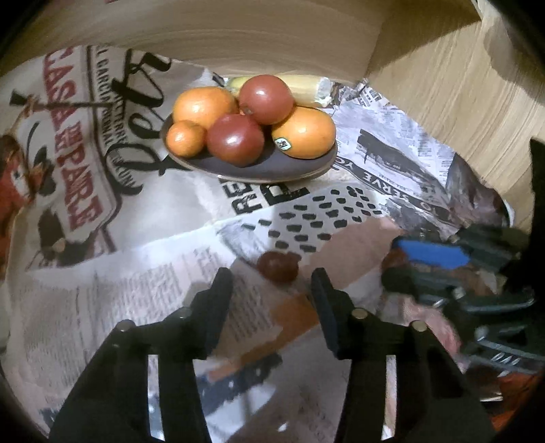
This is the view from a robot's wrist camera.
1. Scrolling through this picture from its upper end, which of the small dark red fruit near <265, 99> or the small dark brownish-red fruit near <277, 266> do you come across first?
The small dark red fruit
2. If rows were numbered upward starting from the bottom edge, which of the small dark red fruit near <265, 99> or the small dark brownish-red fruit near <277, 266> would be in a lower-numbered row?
The small dark brownish-red fruit
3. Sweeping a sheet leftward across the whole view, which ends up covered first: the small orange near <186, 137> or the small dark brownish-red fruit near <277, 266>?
The small dark brownish-red fruit
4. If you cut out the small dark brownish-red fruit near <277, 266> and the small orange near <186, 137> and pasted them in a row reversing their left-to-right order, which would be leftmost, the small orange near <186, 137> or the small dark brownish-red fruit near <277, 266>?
The small dark brownish-red fruit
